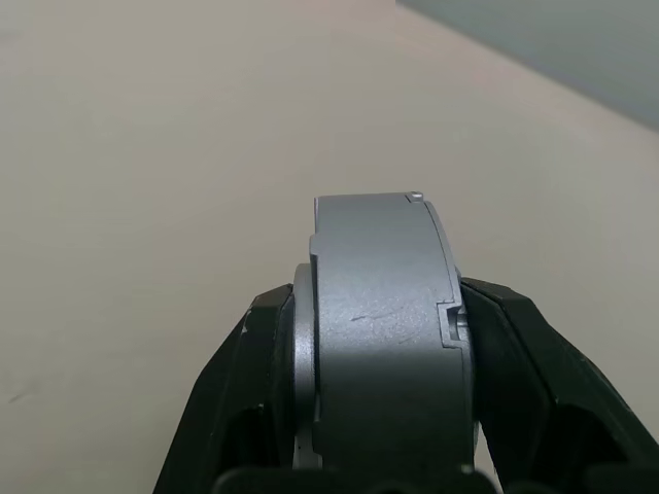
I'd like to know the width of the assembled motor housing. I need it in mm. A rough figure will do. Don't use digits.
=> thirty-three millimetres
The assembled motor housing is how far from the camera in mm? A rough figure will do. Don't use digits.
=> seventy-seven millimetres
